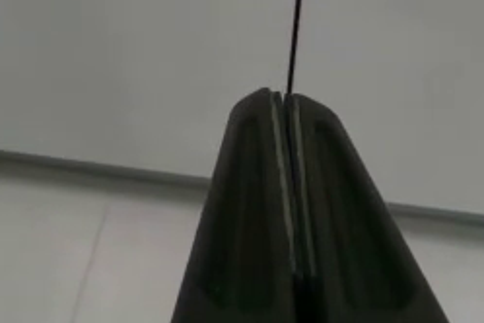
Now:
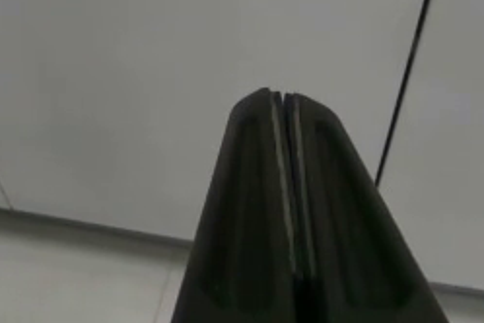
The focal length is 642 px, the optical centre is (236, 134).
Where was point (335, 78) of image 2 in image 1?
out of view
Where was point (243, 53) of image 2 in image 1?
out of view
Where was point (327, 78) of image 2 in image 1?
out of view
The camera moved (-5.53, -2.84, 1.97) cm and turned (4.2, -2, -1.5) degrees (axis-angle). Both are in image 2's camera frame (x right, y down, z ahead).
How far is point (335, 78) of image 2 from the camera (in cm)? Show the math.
In image 1: out of view, so can't triangulate
Estimated depth ≈ 49.4 cm
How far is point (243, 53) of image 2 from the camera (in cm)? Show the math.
In image 1: out of view, so can't triangulate
Estimated depth ≈ 48.8 cm
